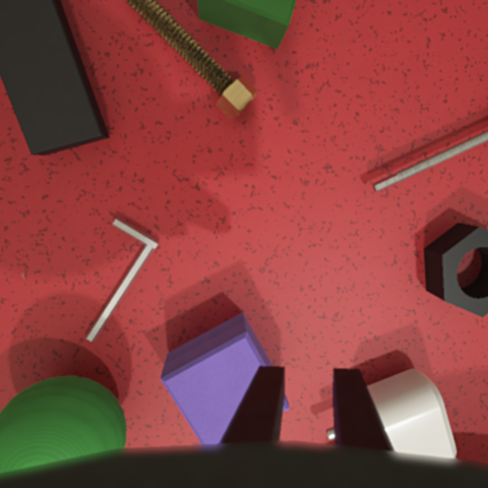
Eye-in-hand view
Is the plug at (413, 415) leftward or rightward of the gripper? right
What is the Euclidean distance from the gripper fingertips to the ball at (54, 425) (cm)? 8.7
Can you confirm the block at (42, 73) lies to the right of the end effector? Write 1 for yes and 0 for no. 0
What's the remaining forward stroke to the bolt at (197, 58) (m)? 0.068
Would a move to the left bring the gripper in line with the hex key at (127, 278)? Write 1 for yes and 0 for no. 1
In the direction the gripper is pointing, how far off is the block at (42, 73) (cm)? 5.3
